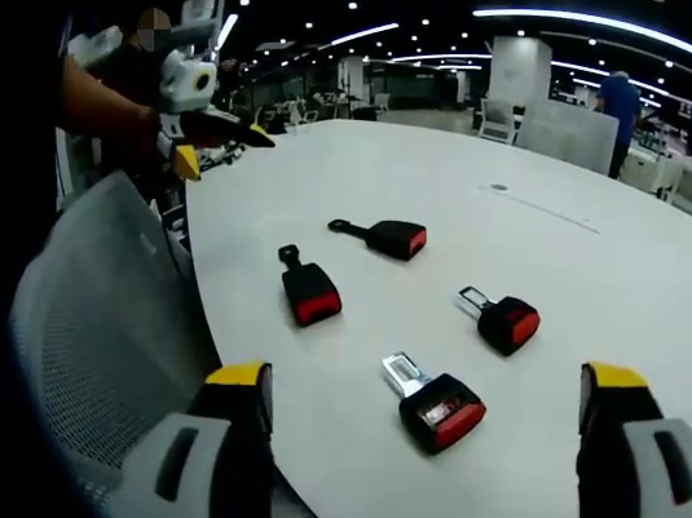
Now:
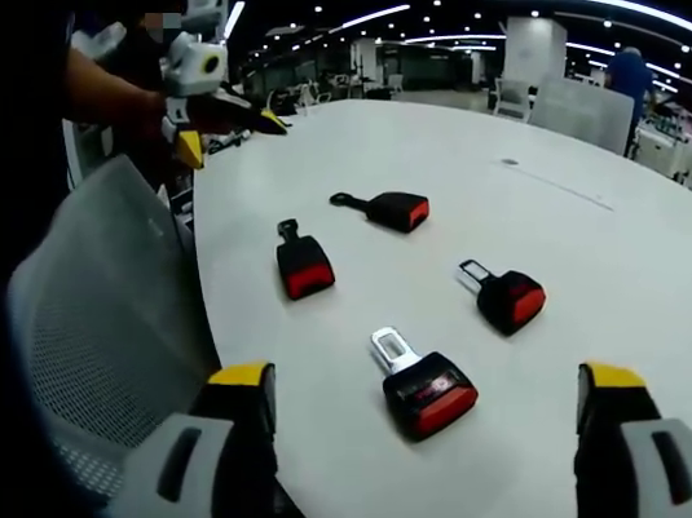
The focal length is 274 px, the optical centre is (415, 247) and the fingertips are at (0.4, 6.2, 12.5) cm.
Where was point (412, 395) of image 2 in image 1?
[428, 413]
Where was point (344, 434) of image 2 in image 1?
[364, 453]
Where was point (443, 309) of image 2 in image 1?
[445, 334]
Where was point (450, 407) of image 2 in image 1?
[463, 422]
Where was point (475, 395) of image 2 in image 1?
[483, 411]
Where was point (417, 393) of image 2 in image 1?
[432, 411]
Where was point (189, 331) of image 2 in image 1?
[188, 358]
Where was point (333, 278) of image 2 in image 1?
[340, 305]
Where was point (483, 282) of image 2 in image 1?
[482, 308]
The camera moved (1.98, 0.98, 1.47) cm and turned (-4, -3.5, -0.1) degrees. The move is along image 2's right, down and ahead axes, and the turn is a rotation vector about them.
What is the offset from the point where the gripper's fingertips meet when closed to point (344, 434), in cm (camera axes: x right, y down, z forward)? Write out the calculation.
Match in image 1: (364, 453)
Lens distortion: significant, but it mostly cancels in the depth
With the camera's turn undone = (364, 453) rotated by (4, 3.5, 0.1) degrees = (383, 423)
Parallax in x = 383 - 344 = 39 px
Pixels from centre = 383 - 415 = -32 px
Depth = (focal length * move right - pixels from centre * move ahead) / parallax = (274 * 1.98 - (-32) * 1.47) / 39 = (542.52 - (-47.04)) / 39 = 589.56 / 39 = 15.1 cm
Right of the camera ~ -4.8 cm
Down from the camera ~ 12.8 cm
Offset = (right, down, depth) - fingertips = (-4.8, 12.8, 15.1) - (0.4, 6.2, 12.5) = (-5.2, 6.6, 2.6) cm
Would the fingertips close on that exact spot? no
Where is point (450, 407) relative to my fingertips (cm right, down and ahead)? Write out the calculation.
Match in image 1: (463, 422)
Lens distortion: too large to triangulate
Depth ~ 14.3 cm
Right of the camera ~ 2.1 cm
Down from the camera ~ 9.6 cm
Offset = (right, down, depth) - fingertips = (2.1, 9.6, 14.3) - (0.4, 6.2, 12.5) = (1.7, 3.4, 1.8) cm
Would the fingertips close on that exact spot? no
